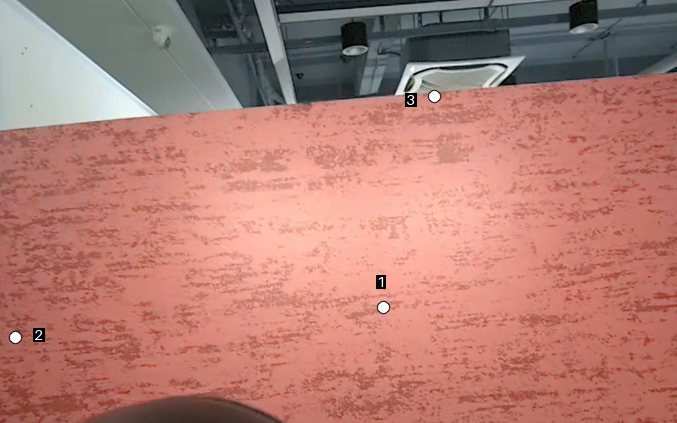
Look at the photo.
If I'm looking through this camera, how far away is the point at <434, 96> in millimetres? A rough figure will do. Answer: 593 mm
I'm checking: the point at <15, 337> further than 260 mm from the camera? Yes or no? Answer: yes
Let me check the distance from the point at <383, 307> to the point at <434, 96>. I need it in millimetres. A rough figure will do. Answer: 225 mm
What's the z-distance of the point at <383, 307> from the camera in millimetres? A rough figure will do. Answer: 576 mm
